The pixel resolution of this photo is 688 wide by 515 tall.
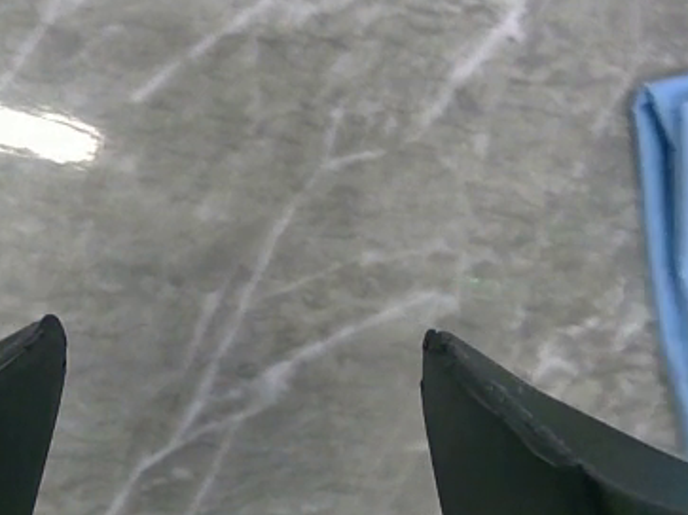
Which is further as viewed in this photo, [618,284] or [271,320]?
[618,284]

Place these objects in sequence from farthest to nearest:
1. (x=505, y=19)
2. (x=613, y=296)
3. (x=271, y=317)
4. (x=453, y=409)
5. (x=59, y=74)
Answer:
(x=613, y=296) > (x=505, y=19) > (x=271, y=317) > (x=59, y=74) > (x=453, y=409)

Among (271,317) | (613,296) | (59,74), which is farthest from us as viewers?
(613,296)

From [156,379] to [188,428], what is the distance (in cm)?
2.5

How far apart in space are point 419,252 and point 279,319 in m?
0.071

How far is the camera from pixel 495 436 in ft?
0.343

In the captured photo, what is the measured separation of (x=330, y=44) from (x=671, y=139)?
0.544ft

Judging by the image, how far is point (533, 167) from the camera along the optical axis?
0.357 m

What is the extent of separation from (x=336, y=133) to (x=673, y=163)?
0.537ft

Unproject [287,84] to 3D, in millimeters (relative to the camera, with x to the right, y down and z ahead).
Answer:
(-24, -73, 311)

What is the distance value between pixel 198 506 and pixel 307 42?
0.664 feet

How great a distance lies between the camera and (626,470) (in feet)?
0.273

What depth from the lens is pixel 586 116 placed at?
36.5cm

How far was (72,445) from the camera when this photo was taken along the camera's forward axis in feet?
0.951

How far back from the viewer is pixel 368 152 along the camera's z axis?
0.326 meters

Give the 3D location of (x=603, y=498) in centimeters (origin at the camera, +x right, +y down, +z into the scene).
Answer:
(2.4, 2.3, 7.3)

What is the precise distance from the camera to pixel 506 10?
1.136 ft

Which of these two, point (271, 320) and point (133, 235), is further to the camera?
point (271, 320)

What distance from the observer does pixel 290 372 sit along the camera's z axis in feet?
1.053

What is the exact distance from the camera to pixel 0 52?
10.63 inches

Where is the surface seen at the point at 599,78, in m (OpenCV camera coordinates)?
(0.121, -0.086, 0.367)

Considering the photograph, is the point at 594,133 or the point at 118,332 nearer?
the point at 118,332

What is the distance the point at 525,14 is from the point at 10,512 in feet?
1.023
